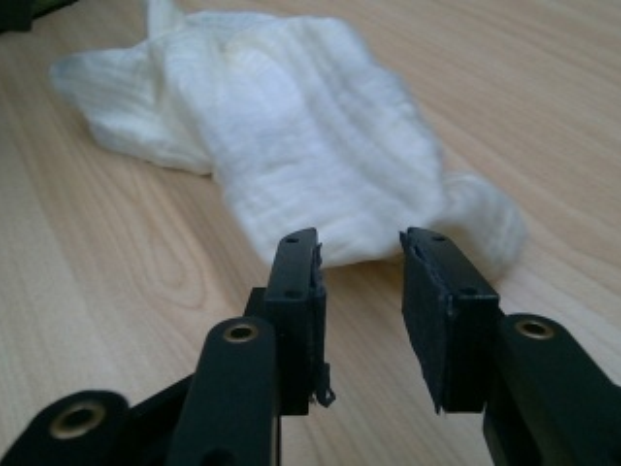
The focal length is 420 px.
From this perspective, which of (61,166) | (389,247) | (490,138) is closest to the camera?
(389,247)

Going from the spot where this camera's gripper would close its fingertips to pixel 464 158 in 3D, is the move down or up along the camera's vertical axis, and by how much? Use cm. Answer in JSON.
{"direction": "up", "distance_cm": 4.0}

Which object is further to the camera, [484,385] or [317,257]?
[317,257]

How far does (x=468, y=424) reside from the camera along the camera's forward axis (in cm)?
12.7

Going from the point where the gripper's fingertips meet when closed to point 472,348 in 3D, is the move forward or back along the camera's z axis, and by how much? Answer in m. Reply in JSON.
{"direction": "back", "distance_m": 0.041}

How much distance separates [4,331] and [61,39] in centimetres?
21.5

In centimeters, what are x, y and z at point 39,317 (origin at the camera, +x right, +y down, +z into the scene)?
(-10.6, 3.3, 16.9)

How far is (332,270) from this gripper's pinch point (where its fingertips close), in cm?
5.2

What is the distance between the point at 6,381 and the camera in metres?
0.15

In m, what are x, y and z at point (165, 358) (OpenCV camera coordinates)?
(-0.051, 0.045, 0.152)

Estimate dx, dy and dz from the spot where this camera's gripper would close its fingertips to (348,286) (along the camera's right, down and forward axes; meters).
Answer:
(0.001, 0.014, 0.046)

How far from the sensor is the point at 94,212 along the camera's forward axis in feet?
0.64

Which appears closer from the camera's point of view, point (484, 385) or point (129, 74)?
point (484, 385)

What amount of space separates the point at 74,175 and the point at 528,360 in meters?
0.22

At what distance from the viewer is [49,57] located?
0.28 m

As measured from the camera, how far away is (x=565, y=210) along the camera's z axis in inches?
6.46

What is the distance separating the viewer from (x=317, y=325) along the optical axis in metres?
0.08

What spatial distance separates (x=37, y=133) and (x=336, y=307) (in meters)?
0.20

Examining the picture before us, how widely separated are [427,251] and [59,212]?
0.18 metres

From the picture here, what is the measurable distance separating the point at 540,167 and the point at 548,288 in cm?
5.8

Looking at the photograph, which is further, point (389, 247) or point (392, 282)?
point (392, 282)

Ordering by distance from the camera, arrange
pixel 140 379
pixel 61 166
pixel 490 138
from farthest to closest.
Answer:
pixel 61 166 → pixel 490 138 → pixel 140 379

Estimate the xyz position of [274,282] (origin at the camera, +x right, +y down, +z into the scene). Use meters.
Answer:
(-0.007, 0.009, 0.079)

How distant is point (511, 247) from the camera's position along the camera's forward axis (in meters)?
0.15

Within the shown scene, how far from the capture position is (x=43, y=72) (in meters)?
0.27

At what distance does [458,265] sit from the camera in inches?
3.18

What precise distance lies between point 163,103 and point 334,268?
11.2 cm
